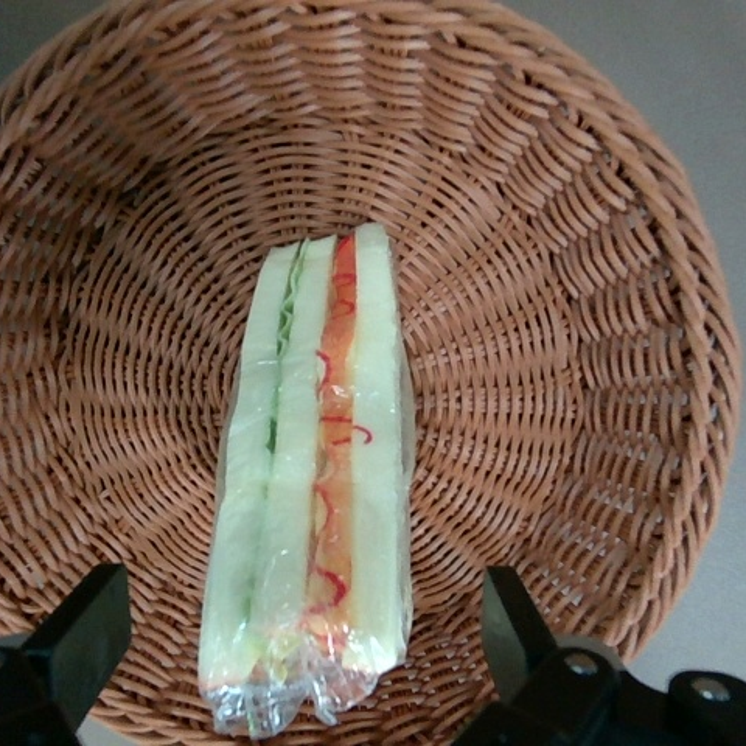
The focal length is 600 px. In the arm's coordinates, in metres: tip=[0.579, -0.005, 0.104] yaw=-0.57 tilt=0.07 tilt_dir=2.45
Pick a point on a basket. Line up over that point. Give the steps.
Basket: pixel (104, 216)
Going straight down, the gripper lands at: (310, 574)
Error right in the picture: about -0.091 m
Error up in the picture: about 0.105 m
Picture right, in the arm's axes = (cos(yaw), sin(yaw)) = (cos(-0.57), sin(-0.57)) = (0.842, -0.540)
Picture up, in the arm's axes = (-sin(yaw), cos(yaw)) = (0.540, 0.842)
Move = error right * picture right + error up * picture up = -0.091 * (0.842, -0.540) + 0.105 * (0.540, 0.842) = (-0.020, 0.138) m
Target = tip + move = (0.579, -0.005) + (-0.020, 0.138) = (0.559, 0.133) m
Distance to move = sqrt((-0.020)^2 + 0.138^2) = 0.139 m
Lined up already (within 0.02 m)? 0.139 >= 0.02, so no
